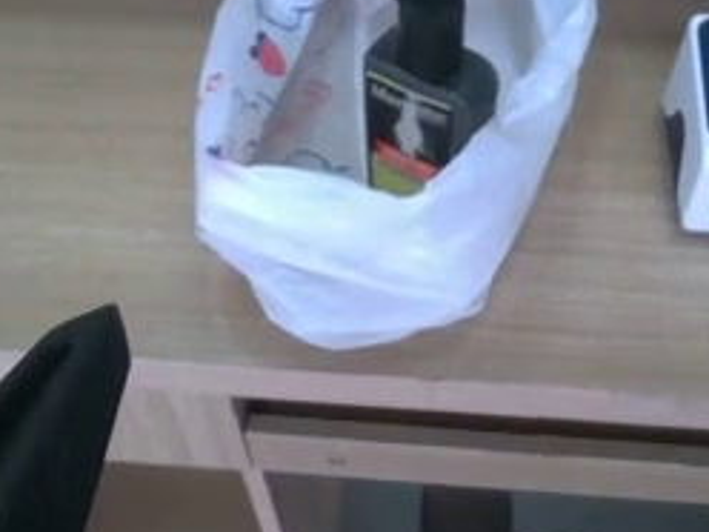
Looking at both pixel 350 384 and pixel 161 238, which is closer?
pixel 350 384

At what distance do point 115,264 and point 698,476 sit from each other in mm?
353

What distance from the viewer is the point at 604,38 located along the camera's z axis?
0.65 meters

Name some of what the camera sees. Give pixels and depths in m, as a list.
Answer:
- bag [315, 241]: 0.444 m

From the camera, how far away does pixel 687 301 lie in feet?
1.64

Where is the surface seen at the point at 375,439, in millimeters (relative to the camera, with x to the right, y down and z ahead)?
(13, 106, 568)

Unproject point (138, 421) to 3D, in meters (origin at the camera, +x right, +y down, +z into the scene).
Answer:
(-0.128, 0.094, 0.565)

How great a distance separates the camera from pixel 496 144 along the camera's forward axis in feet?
1.50

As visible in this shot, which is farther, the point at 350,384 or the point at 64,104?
the point at 64,104

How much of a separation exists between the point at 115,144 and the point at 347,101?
142 mm

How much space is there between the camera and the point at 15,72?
63.5 centimetres

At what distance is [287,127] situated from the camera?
579 millimetres

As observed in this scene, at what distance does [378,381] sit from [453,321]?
0.05 m

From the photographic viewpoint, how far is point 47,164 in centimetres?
57.9

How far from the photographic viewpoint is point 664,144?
1.897 feet

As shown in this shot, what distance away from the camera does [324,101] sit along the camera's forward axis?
1.988ft

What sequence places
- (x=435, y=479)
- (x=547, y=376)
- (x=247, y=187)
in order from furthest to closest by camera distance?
(x=435, y=479)
(x=547, y=376)
(x=247, y=187)

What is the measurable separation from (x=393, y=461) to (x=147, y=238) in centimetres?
19.9
